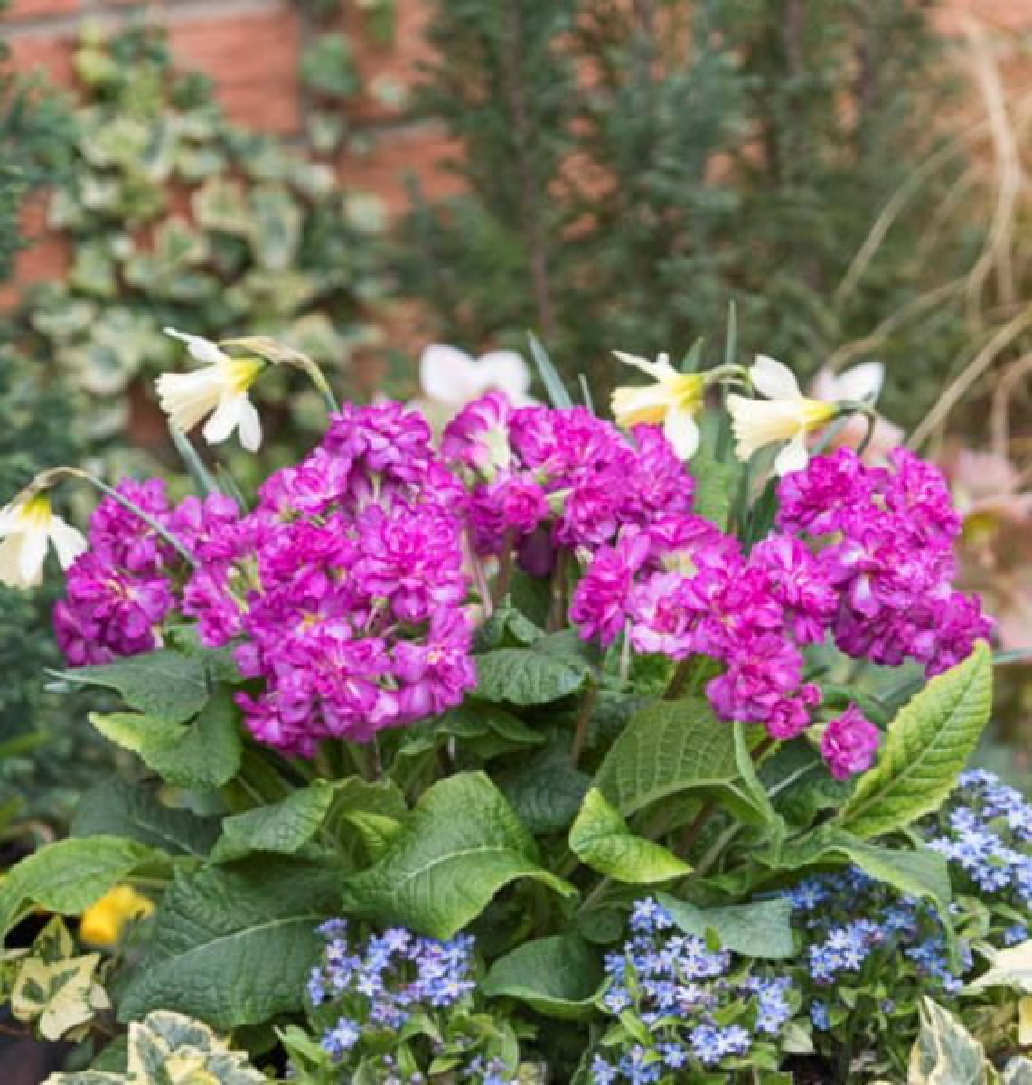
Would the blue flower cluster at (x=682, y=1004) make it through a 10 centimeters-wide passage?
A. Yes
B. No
A.
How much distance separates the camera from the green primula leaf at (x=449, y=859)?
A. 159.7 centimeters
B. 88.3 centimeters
B.
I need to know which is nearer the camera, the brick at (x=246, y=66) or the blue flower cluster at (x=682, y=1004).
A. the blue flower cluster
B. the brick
A.
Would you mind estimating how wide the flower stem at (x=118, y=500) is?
0.3 centimeters
